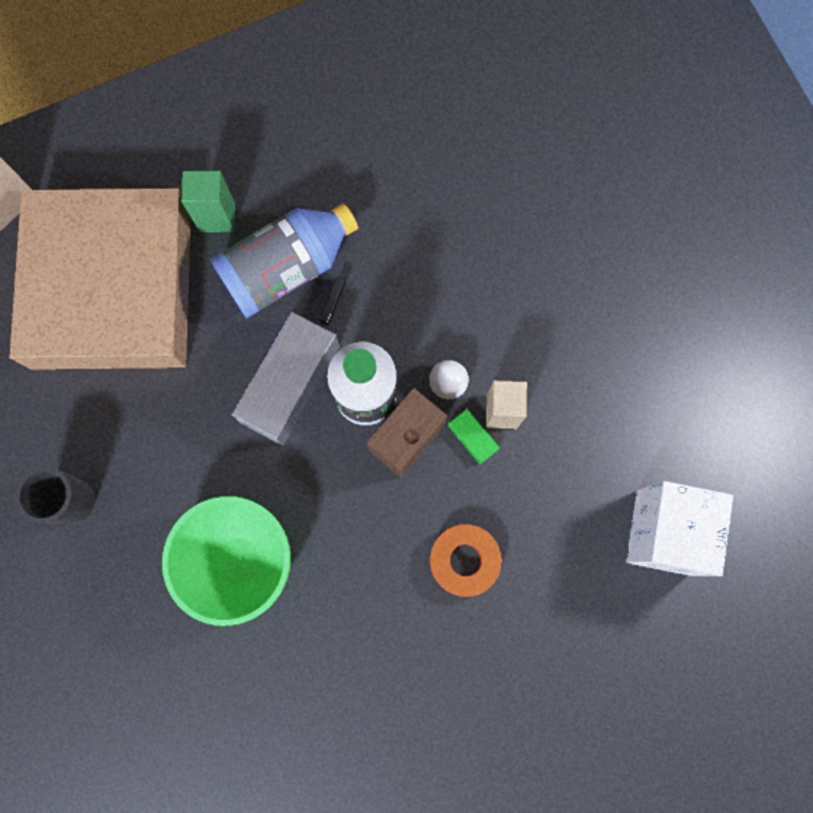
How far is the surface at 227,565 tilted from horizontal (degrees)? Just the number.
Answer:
0
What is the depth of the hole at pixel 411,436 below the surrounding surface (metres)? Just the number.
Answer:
0.005
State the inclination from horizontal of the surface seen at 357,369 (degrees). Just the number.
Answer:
0
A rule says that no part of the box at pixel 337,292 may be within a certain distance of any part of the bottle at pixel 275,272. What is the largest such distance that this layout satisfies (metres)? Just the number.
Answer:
0.011
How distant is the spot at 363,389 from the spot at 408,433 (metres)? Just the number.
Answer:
0.073
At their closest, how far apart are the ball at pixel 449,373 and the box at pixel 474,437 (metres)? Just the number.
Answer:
0.015
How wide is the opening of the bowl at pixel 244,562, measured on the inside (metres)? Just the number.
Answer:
0.110
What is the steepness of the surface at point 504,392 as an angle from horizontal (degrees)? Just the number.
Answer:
0
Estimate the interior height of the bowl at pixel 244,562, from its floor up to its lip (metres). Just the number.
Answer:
0.057
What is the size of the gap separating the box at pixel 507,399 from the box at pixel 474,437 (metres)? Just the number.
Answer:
0.005
